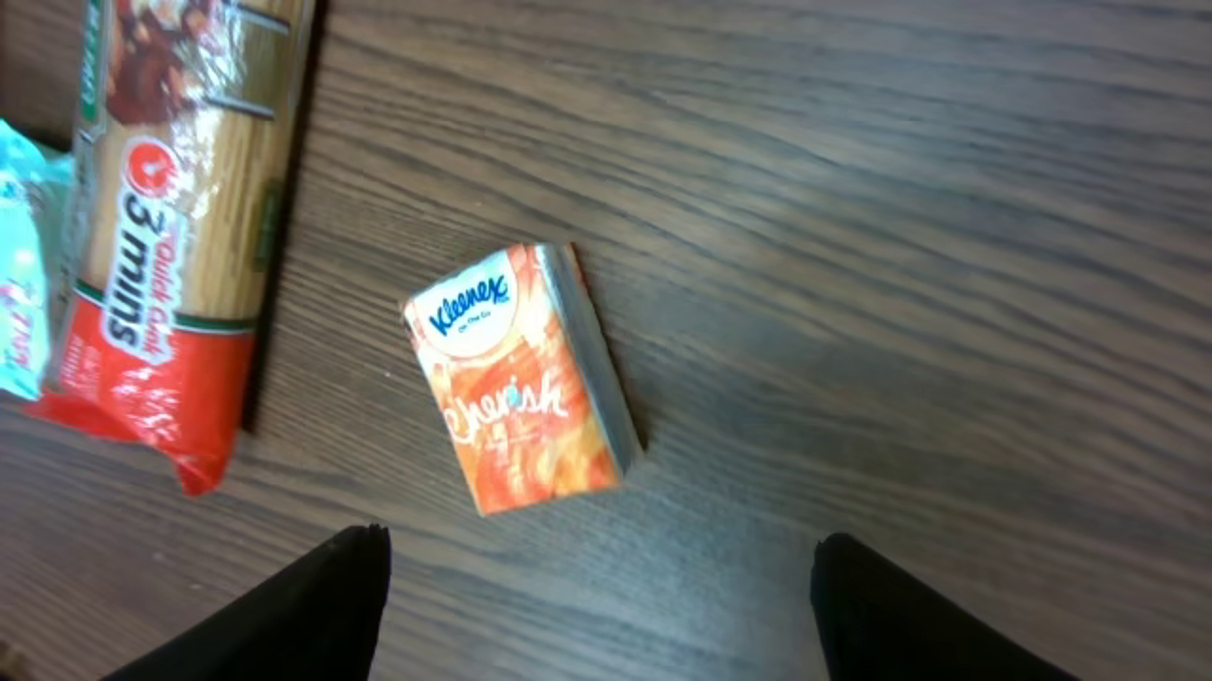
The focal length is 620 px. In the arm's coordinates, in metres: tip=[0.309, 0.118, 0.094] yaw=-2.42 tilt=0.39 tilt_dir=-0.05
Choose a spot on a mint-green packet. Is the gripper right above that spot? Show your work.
Mint-green packet: at (35, 176)
Spot straight below the gripper: (693, 400)
Offset right in the image ~ -0.248 m
Offset up in the image ~ 0.071 m
Image right, in the arm's axes = (cos(yaw), sin(yaw)) = (cos(-2.42), sin(-2.42)) = (-0.751, -0.661)
Image up, in the arm's axes = (-sin(yaw), cos(yaw)) = (0.661, -0.751)
Move = offset right * image right + offset up * image up = -0.248 * (-0.751, -0.661) + 0.071 * (0.661, -0.751) = (0.233, 0.111) m
New position = tip + move = (0.309, 0.118) + (0.233, 0.111) = (0.542, 0.229) m
Distance to move = sqrt(0.233**2 + 0.111**2) = 0.258 m
Lined up (within 0.02 m)? 0.258 >= 0.02, so no
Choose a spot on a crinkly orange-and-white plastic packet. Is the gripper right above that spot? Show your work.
Crinkly orange-and-white plastic packet: at (502, 322)
Spot straight below the gripper: (693, 400)
Offset right in the image ~ -0.051 m
Offset up in the image ~ 0.026 m
Image right, in the arm's axes = (cos(yaw), sin(yaw)) = (cos(-2.42), sin(-2.42)) = (-0.751, -0.661)
Image up, in the arm's axes = (-sin(yaw), cos(yaw)) = (0.661, -0.751)
Move = offset right * image right + offset up * image up = -0.051 * (-0.751, -0.661) + 0.026 * (0.661, -0.751) = (0.055, 0.014) m
New position = tip + move = (0.309, 0.118) + (0.055, 0.014) = (0.364, 0.132) m
Distance to move = sqrt(0.055**2 + 0.014**2) = 0.057 m
Lined up (within 0.02 m)? 0.057 >= 0.02, so no
